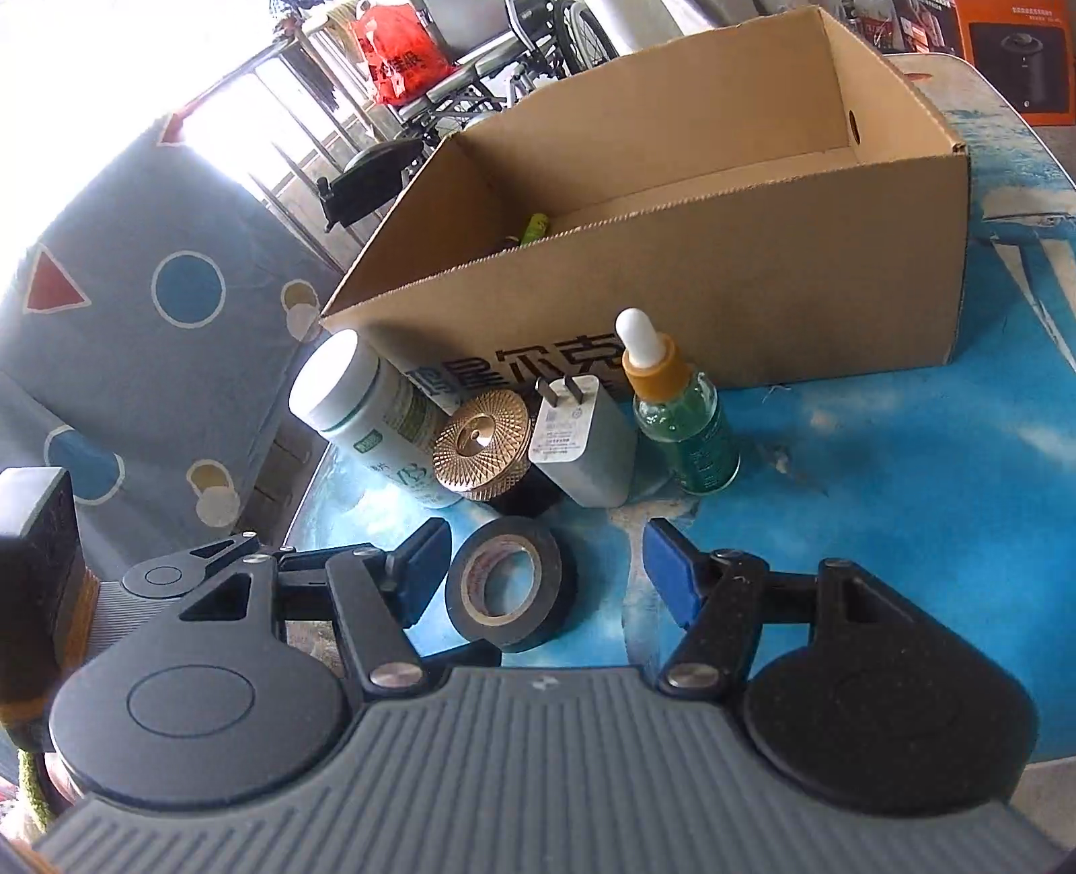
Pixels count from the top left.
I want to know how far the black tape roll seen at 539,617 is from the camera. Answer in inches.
Looks like 8.5 inches.

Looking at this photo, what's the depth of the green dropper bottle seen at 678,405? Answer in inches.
Close to 7.2 inches.

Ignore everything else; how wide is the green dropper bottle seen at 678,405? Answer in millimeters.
roughly 32 millimeters

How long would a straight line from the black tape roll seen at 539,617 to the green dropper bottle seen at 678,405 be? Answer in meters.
Roughly 0.113 meters.

